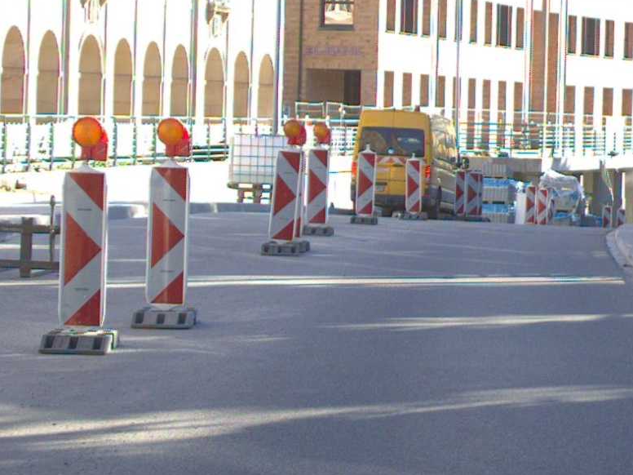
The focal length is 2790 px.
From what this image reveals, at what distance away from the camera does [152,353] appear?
18272mm

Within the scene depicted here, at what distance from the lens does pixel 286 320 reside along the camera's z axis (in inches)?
842

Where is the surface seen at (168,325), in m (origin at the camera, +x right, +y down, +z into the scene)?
(-1.07, 0.63, 20.43)

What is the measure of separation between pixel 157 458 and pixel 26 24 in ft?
208

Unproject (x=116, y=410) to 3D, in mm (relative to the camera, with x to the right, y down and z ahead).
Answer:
(-1065, 915, 15024)

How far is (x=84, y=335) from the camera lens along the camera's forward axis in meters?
18.4

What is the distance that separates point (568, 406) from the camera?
15.4 metres

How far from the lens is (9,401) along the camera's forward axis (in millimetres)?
15332

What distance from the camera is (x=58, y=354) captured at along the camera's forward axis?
1808 centimetres

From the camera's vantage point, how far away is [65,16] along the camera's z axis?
79141 millimetres

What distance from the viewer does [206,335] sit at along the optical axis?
66.8ft

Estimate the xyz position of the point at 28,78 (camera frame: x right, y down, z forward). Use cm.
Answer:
(-799, -439, 7830)

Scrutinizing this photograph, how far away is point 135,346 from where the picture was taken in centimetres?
1833
